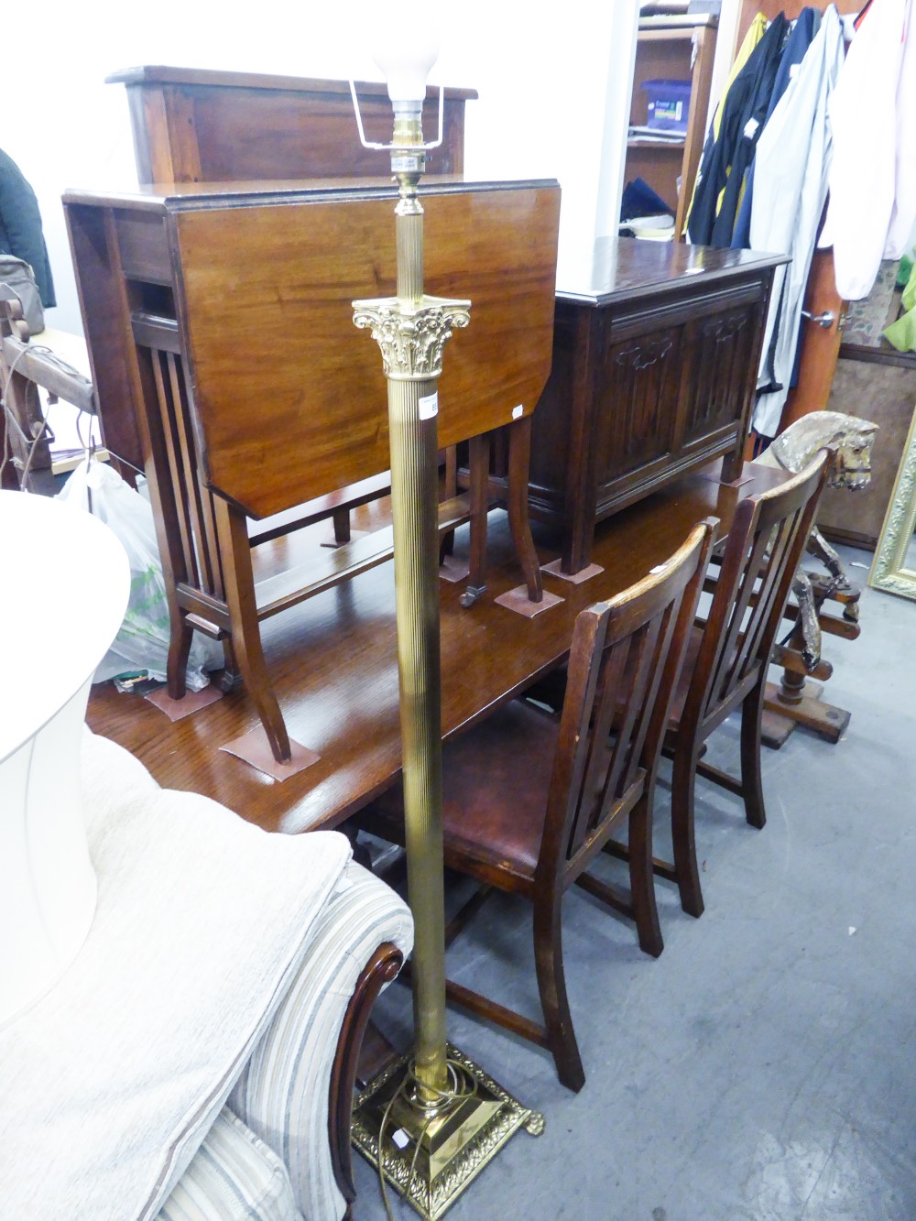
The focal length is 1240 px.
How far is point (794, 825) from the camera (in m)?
2.585
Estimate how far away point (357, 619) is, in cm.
225.7
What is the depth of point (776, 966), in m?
2.227
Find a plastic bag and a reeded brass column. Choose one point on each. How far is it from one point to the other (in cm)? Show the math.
Plastic bag: pixel (146, 580), depth: about 203.2 cm
Reeded brass column: pixel (419, 583), depth: about 153.8 cm
Offset in the image plane: about 46.6 cm
Depth offset = 203.2 - 153.8 = 49.4 cm
Total distance = sqrt(offset in the image plane^2 + depth offset^2) = sqrt(46.6^2 + 49.4^2) = 67.9 cm
